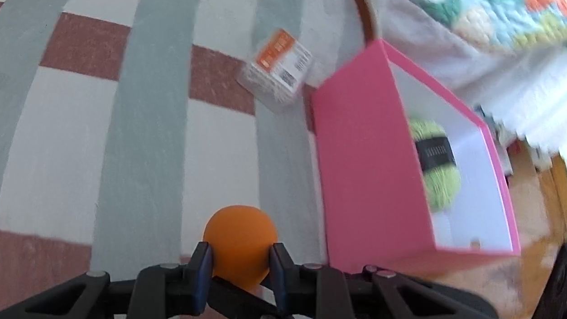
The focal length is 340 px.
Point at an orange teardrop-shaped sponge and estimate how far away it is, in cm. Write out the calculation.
Pixel: (240, 245)
Endpoints: (226, 280), (252, 206)
Apparent size = sqrt((252 - 226)^2 + (280 - 206)^2) = 78 px
Physical size ≈ 3.8 cm
Distance from the camera = focal length * physical size / apparent size = 340 * 3.8 / 78 = 16.6 cm
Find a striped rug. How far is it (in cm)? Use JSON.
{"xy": [63, 147], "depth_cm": 22.4}
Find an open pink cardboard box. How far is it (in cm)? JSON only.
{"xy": [366, 175], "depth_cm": 27.6}
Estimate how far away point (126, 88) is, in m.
0.268
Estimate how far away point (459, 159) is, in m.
0.452
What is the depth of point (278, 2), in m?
0.381
